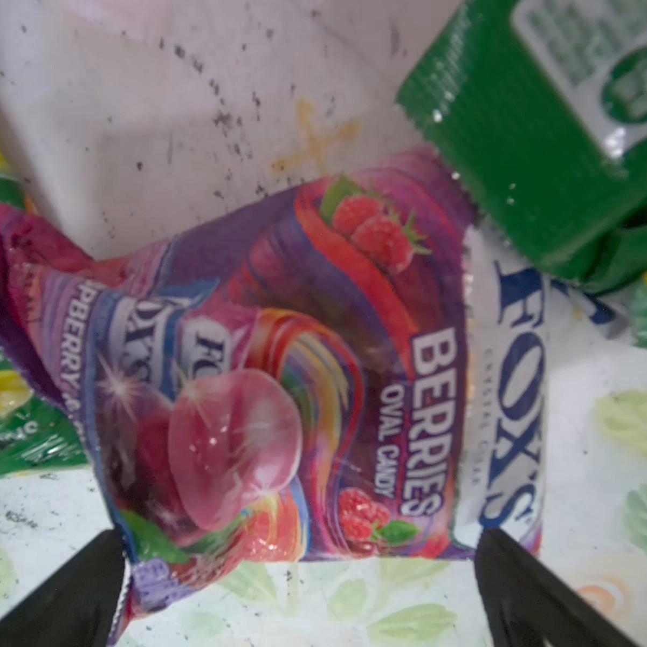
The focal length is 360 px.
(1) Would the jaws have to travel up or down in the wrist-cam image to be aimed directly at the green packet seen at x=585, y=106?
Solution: I'd say up.
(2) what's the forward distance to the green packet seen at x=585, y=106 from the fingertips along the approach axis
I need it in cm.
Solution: 0.8 cm in the pointing direction.
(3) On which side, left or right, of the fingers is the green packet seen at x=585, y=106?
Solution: I'd say right.
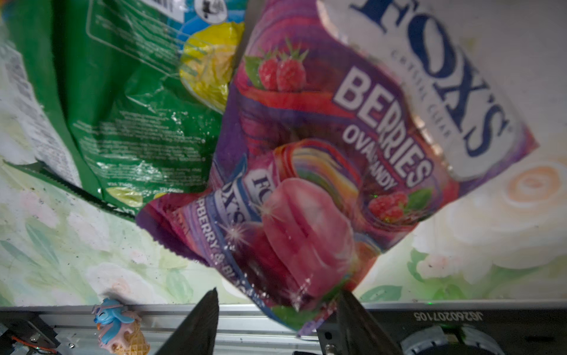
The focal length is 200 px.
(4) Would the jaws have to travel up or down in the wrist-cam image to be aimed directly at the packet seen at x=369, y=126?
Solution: I'd say up.
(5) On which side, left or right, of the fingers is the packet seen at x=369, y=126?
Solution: I'd say right.
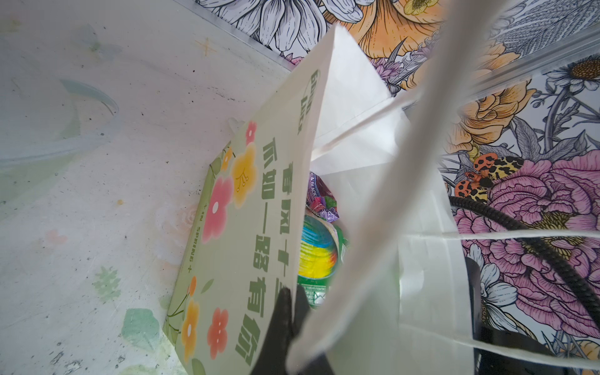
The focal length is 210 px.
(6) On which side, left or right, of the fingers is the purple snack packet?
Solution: I'd say right.
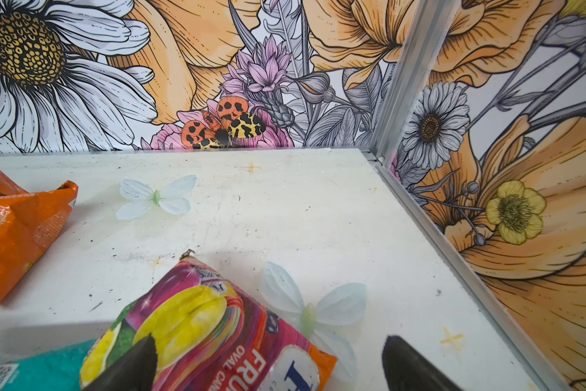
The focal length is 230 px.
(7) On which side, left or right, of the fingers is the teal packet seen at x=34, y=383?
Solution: I'd say left.
